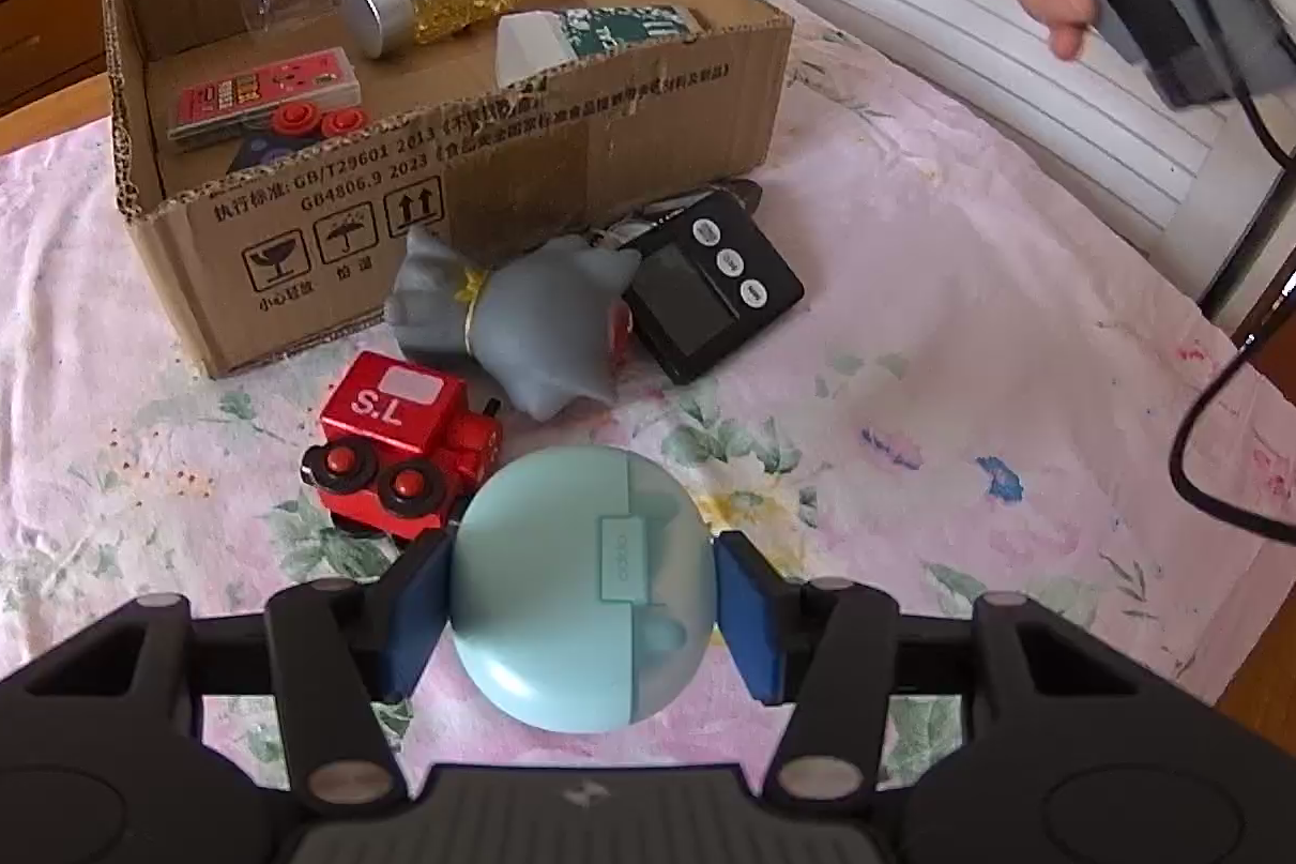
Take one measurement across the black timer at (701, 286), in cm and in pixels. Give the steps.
Actual size: about 5.1 cm
Opposite edges: (656, 226), (744, 343)
Apparent size = sqrt((744 - 656)^2 + (343 - 226)^2) = 146 px
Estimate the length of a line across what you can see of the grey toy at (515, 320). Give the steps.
Actual size: about 7.2 cm
Opposite edges: (388, 297), (624, 341)
Apparent size = sqrt((624 - 388)^2 + (341 - 297)^2) = 240 px
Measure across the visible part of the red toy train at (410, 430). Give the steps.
Actual size: about 5.0 cm
Opposite edges: (371, 532), (434, 371)
Apparent size = sqrt((434 - 371)^2 + (532 - 371)^2) = 173 px
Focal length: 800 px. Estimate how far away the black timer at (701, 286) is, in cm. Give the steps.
Distance from the camera = focal length * actual size / apparent size = 800 * 5.1 / 146 = 27.9 cm
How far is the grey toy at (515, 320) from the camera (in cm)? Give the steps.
Distance from the camera = focal length * actual size / apparent size = 800 * 7.2 / 240 = 24.0 cm
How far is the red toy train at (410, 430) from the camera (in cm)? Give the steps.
Distance from the camera = focal length * actual size / apparent size = 800 * 5.0 / 173 = 23.1 cm
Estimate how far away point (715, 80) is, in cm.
28.4
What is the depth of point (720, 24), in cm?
32.3
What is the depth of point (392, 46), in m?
0.357
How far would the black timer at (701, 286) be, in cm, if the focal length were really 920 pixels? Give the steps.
Distance from the camera = focal length * actual size / apparent size = 920 * 5.1 / 146 = 32.1 cm
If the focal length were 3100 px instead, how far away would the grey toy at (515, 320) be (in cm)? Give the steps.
Distance from the camera = focal length * actual size / apparent size = 3100 * 7.2 / 240 = 93.0 cm
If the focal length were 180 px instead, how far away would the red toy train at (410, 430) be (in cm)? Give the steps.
Distance from the camera = focal length * actual size / apparent size = 180 * 5.0 / 173 = 5.2 cm
